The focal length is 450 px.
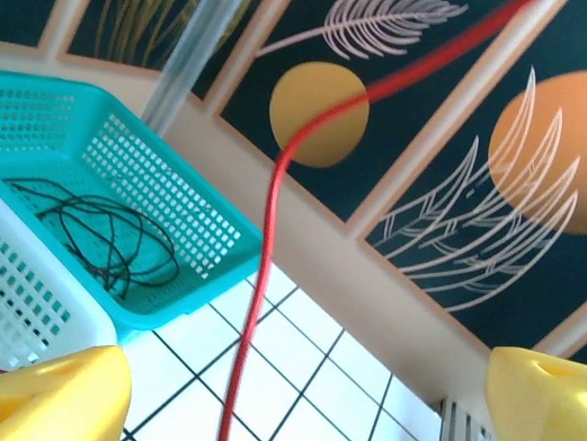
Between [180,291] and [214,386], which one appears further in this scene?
[180,291]

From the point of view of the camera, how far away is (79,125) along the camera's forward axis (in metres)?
0.610

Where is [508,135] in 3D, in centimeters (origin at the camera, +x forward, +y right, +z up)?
(65.0, 32.0, 12.6)

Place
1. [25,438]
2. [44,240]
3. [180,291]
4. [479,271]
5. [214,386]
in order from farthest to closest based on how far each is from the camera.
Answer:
1. [479,271]
2. [180,291]
3. [214,386]
4. [44,240]
5. [25,438]

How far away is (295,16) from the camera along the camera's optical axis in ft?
2.425

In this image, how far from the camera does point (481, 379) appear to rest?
2.391ft

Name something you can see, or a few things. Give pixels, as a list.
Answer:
- red strand [268,261]
- black cable [110,238]

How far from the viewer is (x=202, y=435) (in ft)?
1.389

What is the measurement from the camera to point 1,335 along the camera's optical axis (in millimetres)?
339

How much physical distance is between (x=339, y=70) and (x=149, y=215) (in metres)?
0.385

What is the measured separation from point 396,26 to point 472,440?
654 millimetres

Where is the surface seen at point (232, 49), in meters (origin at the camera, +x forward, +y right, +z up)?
(0.792, -0.109, 0.308)

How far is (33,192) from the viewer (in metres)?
0.527

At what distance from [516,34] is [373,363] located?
1.741 ft

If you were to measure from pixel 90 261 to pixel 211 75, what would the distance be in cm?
45.0

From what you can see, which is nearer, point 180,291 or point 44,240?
point 44,240

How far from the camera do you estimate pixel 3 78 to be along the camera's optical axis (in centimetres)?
48.7

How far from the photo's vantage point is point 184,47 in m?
0.790
